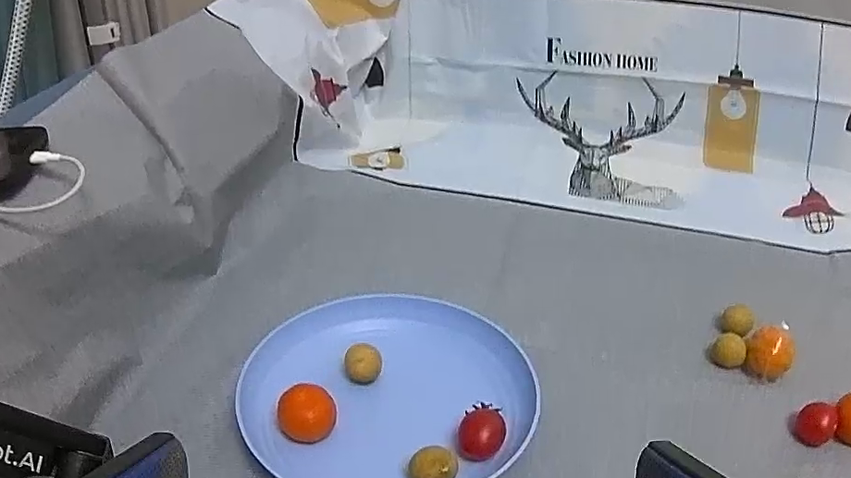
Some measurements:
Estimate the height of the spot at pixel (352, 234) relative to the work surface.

0.000 metres.

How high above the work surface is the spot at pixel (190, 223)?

0.066 metres.

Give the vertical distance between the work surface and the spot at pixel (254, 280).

0.000 metres.

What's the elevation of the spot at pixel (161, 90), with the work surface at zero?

0.161 metres.

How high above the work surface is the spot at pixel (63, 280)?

0.096 metres.

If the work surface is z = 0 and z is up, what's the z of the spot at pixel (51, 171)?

0.155 metres.

